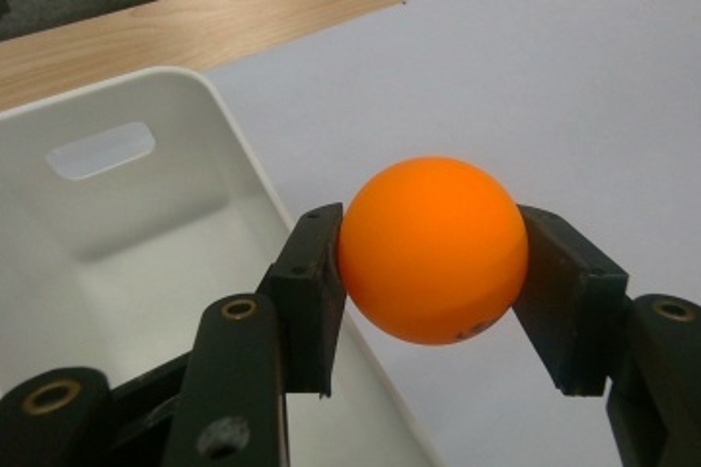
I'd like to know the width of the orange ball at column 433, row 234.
about 4.1cm
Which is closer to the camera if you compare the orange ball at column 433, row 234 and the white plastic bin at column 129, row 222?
the orange ball
